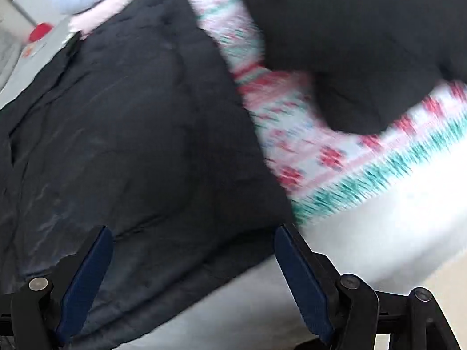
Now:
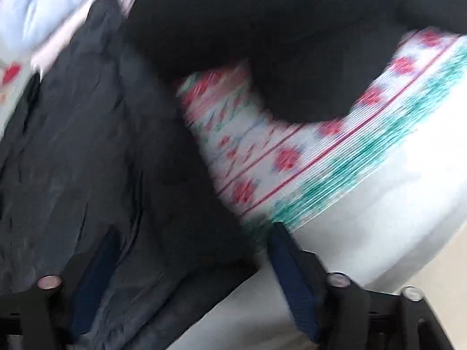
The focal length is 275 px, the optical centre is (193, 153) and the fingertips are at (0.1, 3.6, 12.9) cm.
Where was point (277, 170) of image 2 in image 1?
[320, 165]
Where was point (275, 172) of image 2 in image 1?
[319, 166]
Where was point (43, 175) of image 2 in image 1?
[78, 128]
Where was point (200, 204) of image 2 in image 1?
[257, 177]
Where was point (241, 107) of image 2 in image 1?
[296, 107]
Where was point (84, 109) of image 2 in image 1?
[137, 76]
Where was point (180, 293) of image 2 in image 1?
[223, 251]
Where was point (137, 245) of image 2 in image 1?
[189, 204]
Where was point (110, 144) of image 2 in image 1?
[167, 112]
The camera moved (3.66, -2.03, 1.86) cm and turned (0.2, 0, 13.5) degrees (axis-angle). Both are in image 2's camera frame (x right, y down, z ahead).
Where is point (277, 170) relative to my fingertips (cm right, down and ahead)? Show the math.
In image 1: (320, 165)
Lens distortion: too large to triangulate
Depth ≈ 14.4 cm
Right of the camera ≈ 4.6 cm
Down from the camera ≈ 0.9 cm
Offset = (right, down, depth) - fingertips = (4.6, 0.9, 14.4) - (0.1, 3.6, 12.9) = (4.5, -2.7, 1.5) cm
Would closing now pinch that exact spot? no
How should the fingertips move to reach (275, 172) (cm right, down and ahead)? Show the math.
In image 1: (319, 166)
Lens distortion: too large to triangulate
Depth ≈ 14.4 cm
Right of the camera ≈ 4.5 cm
Down from the camera ≈ 1.0 cm
Offset = (right, down, depth) - fingertips = (4.5, 1.0, 14.4) - (0.1, 3.6, 12.9) = (4.4, -2.6, 1.5) cm
Would closing now pinch that exact spot? no
